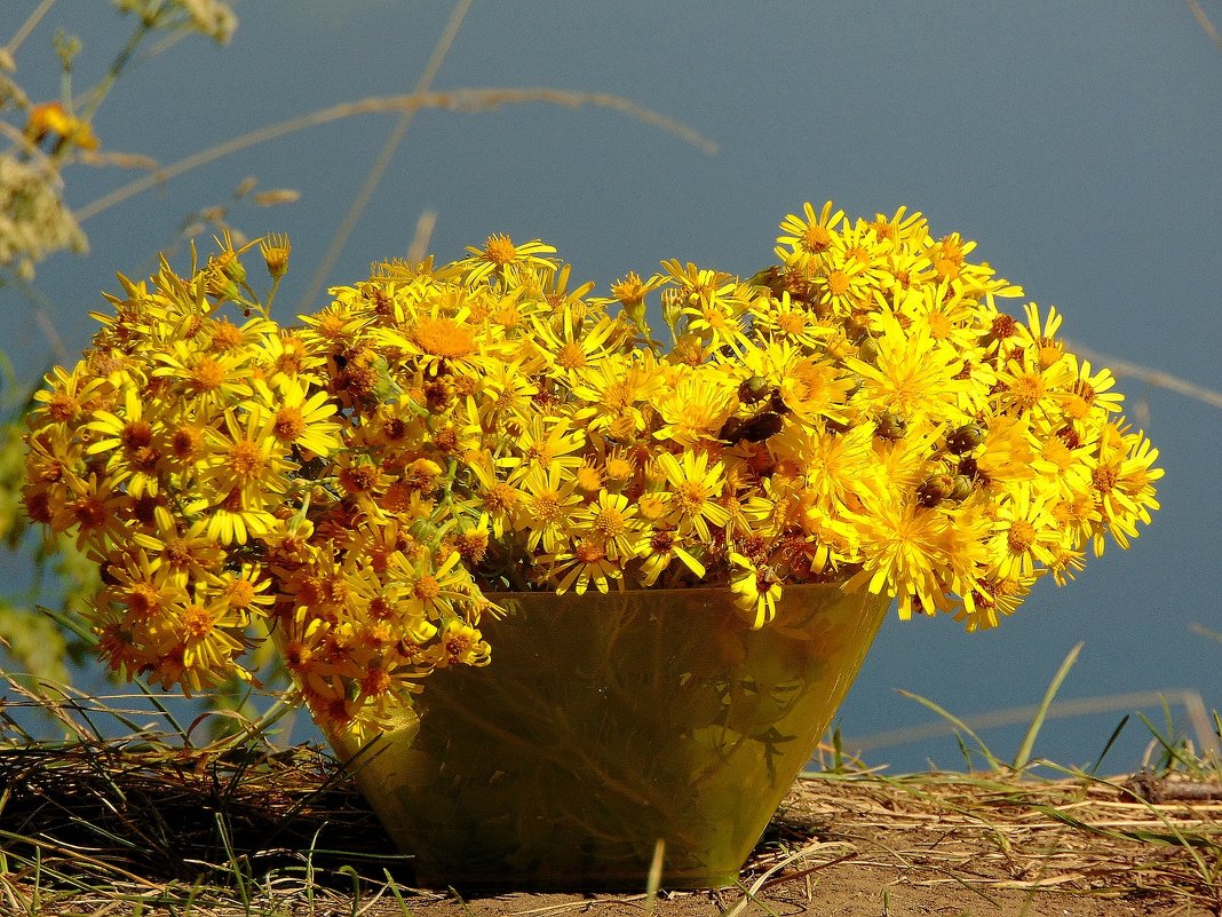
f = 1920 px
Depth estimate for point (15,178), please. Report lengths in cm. 52.3
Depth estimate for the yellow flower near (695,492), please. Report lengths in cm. 40.3
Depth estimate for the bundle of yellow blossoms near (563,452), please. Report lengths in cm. 40.5
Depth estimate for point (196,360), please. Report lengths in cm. 40.0
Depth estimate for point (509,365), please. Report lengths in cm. 41.0
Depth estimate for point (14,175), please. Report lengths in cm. 52.3
